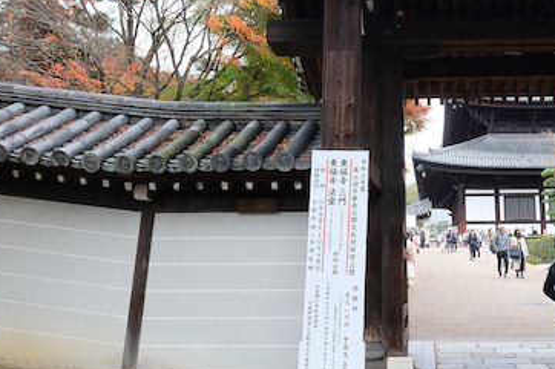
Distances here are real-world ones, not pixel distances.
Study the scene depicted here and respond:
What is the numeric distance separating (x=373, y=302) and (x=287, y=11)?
3.11 m

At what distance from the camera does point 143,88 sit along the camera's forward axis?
1469 centimetres

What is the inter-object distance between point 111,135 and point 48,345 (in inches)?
89.8

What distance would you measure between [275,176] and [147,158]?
1.27 metres

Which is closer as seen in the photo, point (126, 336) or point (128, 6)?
point (126, 336)

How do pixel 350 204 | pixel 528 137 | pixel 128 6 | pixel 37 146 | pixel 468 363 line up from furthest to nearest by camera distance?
pixel 528 137, pixel 128 6, pixel 468 363, pixel 37 146, pixel 350 204

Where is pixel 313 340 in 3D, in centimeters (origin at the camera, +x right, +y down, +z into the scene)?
(29, 111, 476)

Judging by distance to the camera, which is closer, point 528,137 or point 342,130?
point 342,130

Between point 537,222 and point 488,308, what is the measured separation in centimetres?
1550

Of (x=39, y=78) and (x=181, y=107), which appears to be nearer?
(x=181, y=107)

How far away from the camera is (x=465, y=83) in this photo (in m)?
8.02

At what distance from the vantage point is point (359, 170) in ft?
15.6

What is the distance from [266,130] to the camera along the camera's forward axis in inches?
300

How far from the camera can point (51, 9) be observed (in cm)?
1502

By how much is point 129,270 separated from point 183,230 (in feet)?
2.29

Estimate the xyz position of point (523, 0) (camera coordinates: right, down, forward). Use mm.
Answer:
(2760, -2062, 6549)

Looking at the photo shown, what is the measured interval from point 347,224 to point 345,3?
5.86ft

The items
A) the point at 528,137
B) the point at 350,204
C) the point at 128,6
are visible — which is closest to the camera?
the point at 350,204

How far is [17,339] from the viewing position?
7.54m

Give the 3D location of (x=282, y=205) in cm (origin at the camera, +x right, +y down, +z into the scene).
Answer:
(9, 21, 688)

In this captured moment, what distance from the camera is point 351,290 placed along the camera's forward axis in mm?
4731

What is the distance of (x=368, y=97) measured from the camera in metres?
6.79

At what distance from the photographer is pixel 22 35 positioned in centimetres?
1546
